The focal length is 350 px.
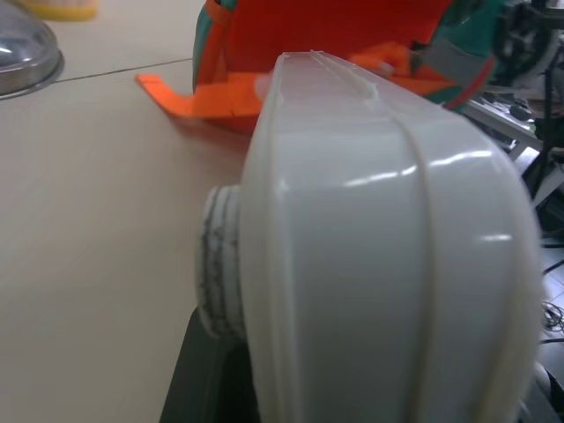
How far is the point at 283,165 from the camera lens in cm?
6.3

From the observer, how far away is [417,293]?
0.054 meters

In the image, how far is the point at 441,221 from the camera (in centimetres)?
5.7

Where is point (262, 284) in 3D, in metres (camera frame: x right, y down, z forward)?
(-0.003, 0.011, 0.053)

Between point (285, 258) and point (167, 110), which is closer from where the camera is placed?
point (285, 258)

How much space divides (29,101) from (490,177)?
0.329 m

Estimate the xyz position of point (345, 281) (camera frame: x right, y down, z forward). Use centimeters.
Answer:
(1.0, 1.1, 5.4)

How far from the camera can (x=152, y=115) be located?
0.309m

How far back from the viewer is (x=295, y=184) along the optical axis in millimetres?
60

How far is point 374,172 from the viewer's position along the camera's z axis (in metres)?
0.063

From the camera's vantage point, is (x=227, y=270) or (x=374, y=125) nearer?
(x=227, y=270)

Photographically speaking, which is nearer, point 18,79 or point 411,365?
point 411,365

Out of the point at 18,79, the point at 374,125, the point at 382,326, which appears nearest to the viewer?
the point at 382,326

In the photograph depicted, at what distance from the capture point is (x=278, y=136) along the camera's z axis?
0.070 meters

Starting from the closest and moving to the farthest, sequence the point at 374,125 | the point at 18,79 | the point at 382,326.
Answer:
the point at 382,326
the point at 374,125
the point at 18,79

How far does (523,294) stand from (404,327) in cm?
2.0

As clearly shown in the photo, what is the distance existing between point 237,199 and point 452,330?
4.0 centimetres

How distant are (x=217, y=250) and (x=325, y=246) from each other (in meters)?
0.017

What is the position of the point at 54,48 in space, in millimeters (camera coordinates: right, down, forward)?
(-205, -149, 309)

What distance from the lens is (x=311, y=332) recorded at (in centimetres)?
5.2

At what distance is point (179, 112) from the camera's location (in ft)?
1.002
